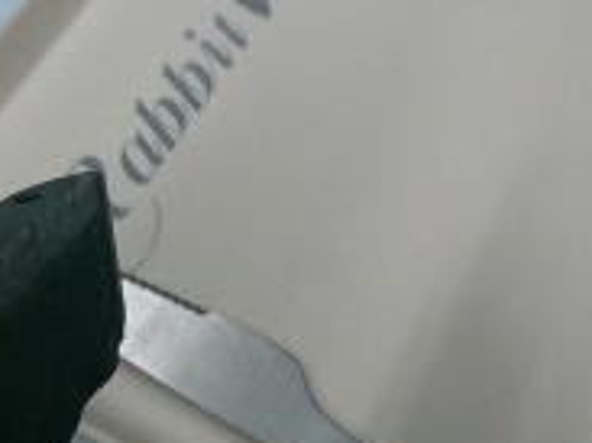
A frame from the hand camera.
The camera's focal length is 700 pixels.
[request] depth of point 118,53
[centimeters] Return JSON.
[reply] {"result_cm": 21.0}
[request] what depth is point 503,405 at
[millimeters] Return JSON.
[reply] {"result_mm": 159}
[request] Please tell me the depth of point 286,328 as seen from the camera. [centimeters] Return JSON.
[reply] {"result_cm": 17.2}
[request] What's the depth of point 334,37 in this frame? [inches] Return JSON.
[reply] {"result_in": 8.1}
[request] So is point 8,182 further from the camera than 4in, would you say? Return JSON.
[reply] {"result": true}
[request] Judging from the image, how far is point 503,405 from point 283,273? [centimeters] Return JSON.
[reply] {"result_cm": 6.2}
